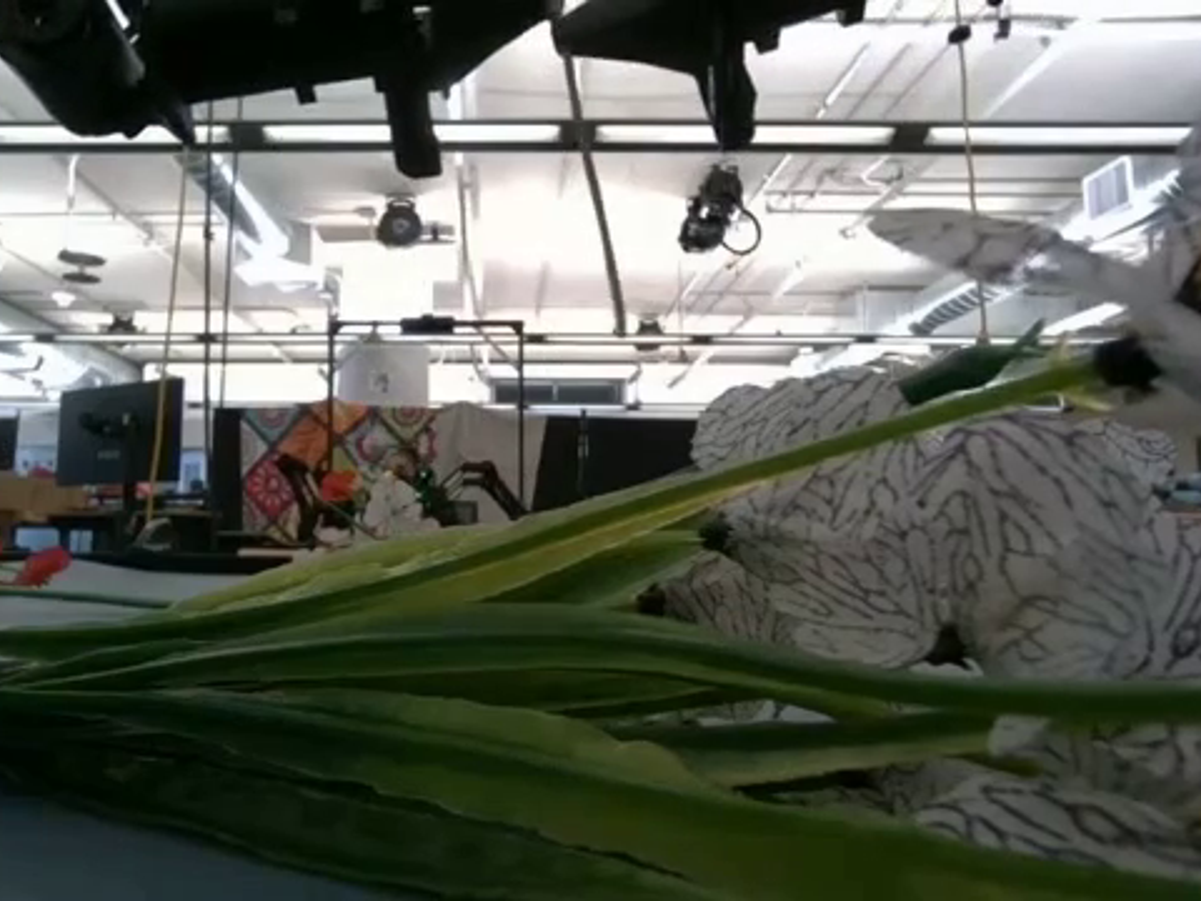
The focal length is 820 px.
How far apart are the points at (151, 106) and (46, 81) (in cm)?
4.7
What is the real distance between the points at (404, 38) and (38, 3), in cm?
17.1
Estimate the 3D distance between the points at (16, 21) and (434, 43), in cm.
19.8
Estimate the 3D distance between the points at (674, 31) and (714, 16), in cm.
2.2
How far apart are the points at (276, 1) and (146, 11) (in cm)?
6.4
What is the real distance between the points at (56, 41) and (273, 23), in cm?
10.0
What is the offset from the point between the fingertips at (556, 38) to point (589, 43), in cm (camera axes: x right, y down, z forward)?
1.6, 0.6, -0.7
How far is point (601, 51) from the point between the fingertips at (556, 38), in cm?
2.5
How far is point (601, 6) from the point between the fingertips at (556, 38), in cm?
2.8
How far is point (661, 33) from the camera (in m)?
0.411
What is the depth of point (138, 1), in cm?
42.0
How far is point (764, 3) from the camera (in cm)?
38.6
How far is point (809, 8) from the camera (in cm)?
39.3
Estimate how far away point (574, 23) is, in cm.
41.2
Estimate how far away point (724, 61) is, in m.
0.441
